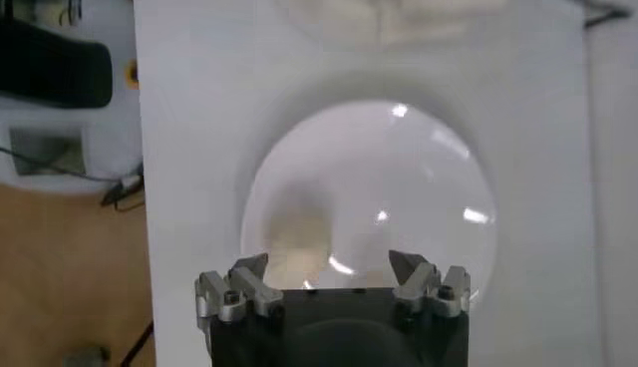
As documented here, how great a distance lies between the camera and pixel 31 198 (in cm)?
105.7

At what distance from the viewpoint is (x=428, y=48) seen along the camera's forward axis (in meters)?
0.43

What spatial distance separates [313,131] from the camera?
1.278ft

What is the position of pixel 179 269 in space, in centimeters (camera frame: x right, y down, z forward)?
(-16.9, 9.6, 39.2)

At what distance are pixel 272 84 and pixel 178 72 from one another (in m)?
0.11

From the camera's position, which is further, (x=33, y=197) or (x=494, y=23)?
(x=33, y=197)

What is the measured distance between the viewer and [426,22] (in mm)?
428

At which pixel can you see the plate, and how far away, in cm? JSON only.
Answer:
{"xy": [399, 170], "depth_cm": 41.7}

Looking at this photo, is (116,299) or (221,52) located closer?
(221,52)

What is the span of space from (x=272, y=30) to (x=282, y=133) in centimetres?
12.8

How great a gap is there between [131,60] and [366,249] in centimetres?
82.2

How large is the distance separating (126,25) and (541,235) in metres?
1.05

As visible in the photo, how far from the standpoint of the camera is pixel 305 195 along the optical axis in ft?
1.32

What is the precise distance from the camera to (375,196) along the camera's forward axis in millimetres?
416

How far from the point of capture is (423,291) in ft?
0.53

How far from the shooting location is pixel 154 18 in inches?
15.39

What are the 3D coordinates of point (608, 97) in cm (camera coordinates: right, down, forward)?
(40.1, -12.9, 45.4)
